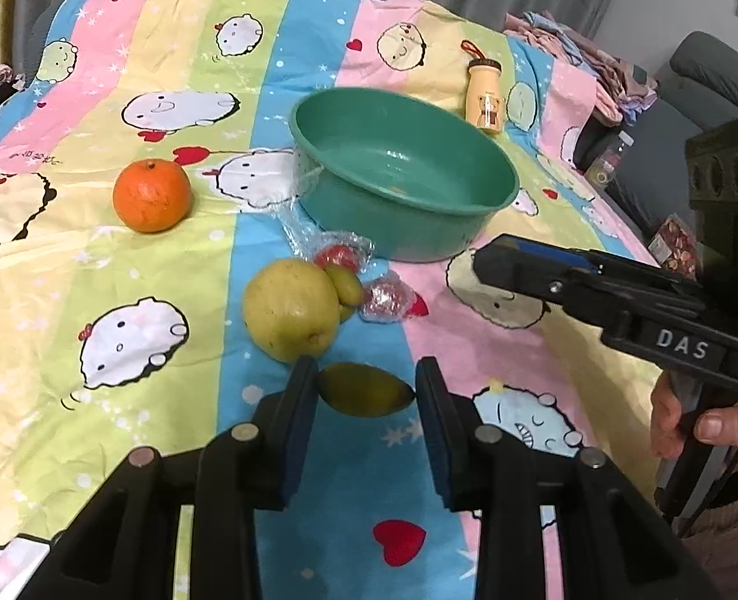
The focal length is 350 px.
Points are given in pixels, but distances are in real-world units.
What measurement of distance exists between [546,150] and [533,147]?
0.194 feet

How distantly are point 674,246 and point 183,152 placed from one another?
83.6 centimetres

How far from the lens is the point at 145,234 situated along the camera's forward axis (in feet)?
0.744

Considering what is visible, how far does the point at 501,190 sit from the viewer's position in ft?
0.959

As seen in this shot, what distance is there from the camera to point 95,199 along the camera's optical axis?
23.2 centimetres

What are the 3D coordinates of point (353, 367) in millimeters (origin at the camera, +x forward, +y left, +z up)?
(118, 5, -23)

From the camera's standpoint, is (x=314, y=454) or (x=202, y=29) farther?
(x=202, y=29)

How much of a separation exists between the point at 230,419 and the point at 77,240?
191mm

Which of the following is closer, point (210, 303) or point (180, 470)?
point (180, 470)

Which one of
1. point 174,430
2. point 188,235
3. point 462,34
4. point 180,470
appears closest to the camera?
point 180,470

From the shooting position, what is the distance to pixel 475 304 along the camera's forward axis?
26.8 centimetres

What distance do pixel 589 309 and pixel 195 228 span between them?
26.0 centimetres

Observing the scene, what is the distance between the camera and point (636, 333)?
0.087m

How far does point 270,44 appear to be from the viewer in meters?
0.441

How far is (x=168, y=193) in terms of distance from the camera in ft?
0.713

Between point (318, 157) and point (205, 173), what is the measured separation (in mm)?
147

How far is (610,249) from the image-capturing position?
0.442 meters

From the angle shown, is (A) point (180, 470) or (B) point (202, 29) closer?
(A) point (180, 470)

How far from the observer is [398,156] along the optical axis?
37.3cm

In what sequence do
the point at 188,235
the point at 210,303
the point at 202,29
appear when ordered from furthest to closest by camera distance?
the point at 202,29 → the point at 188,235 → the point at 210,303

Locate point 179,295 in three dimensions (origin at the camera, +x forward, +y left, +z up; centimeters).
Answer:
(20.6, 12.3, 0.1)

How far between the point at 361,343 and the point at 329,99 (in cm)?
23.9

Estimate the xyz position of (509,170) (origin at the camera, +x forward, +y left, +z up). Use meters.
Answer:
(0.292, -0.131, 0.118)
